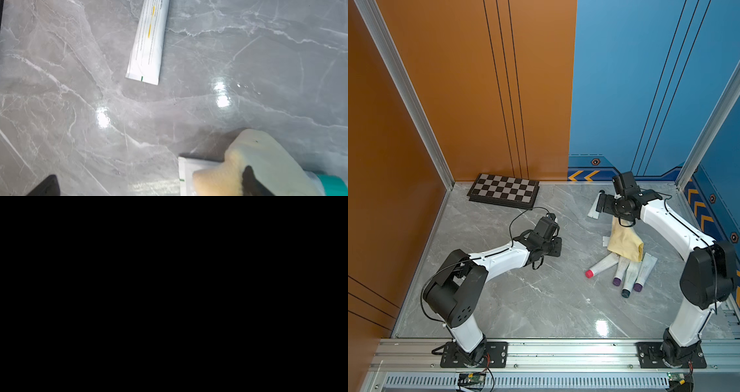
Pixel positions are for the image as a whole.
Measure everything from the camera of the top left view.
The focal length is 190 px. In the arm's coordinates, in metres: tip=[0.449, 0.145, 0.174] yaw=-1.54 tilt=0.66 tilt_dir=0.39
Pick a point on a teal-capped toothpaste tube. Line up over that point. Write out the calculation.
Teal-capped toothpaste tube: at (334, 189)
Going straight down, the gripper lands at: (182, 138)
Offset right in the image ≈ 0.147 m
Offset up in the image ≈ -0.036 m
Image right, in the arm's axes = (cos(yaw), sin(yaw)) = (cos(-1.54), sin(-1.54)) = (0.031, -1.000)
Image up, in the arm's axes = (-sin(yaw), cos(yaw)) = (1.000, 0.031)
Move = offset right × image right + offset up × image up = 0.147 × (0.031, -1.000) + (-0.036) × (1.000, 0.031) = (-0.031, -0.148) m
Target = tip + move = (0.449, 0.145) + (-0.031, -0.148) = (0.418, -0.003) m
Distance to move = √((-0.031)² + (-0.148)²) = 0.151 m
Lined up before the move (within 0.02 m)? 0.151 ≥ 0.02, so no
